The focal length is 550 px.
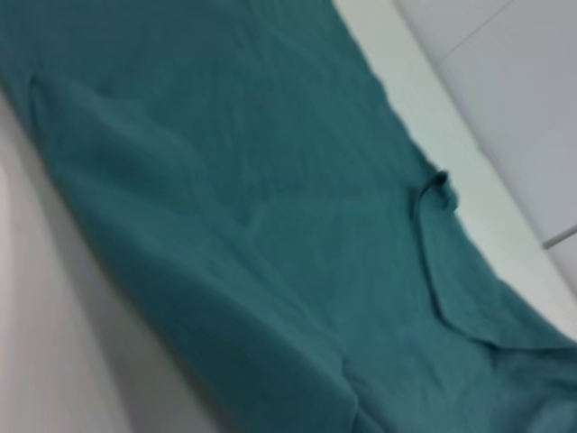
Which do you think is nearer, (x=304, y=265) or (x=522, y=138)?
(x=304, y=265)

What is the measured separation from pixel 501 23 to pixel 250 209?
2.529 ft

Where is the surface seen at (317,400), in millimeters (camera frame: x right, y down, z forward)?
(19, 96, 294)

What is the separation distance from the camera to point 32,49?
11.43 inches

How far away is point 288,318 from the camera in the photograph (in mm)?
316

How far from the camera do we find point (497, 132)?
92.9cm

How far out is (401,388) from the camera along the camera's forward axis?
14.45 inches

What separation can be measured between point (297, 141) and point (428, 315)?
0.590ft

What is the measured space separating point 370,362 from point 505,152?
26.46 inches

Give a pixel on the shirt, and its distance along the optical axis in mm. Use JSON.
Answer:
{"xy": [270, 225], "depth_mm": 363}

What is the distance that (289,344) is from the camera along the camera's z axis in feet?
0.954

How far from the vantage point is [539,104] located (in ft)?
2.915

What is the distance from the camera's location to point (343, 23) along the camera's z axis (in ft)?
2.432

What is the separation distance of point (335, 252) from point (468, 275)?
21.9 cm

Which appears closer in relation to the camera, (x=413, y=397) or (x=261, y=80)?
(x=413, y=397)

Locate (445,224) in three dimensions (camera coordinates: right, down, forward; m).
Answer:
(0.177, 0.004, 0.597)

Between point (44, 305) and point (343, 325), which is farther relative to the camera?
point (343, 325)

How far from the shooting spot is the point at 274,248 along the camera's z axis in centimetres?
35.2
